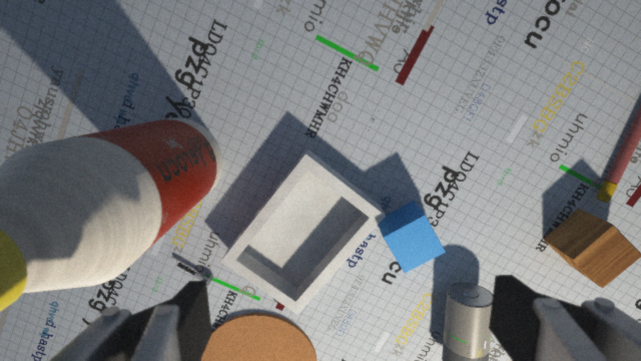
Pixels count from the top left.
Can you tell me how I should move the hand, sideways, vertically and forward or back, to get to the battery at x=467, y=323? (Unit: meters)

Right: 0.09 m; down: 0.09 m; forward: 0.11 m.

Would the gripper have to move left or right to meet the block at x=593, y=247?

Right.

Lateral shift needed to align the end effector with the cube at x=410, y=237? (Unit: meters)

Right: 0.05 m.

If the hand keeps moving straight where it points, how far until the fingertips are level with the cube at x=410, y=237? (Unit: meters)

0.11 m.

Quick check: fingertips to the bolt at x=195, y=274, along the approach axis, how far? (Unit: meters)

0.14 m.

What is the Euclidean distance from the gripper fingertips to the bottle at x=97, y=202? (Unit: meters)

0.10 m.

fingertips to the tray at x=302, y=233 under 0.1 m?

No.

